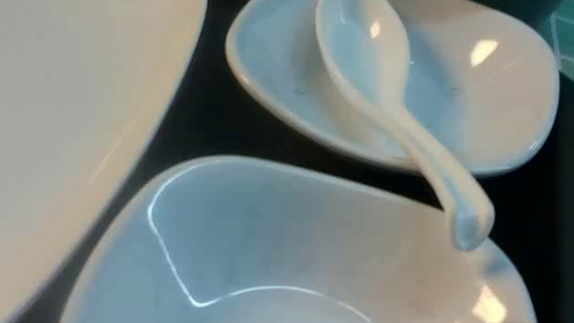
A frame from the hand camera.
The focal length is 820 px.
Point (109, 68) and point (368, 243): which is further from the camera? point (109, 68)
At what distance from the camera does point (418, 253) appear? 26.1 cm
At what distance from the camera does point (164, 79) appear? 32.2 cm
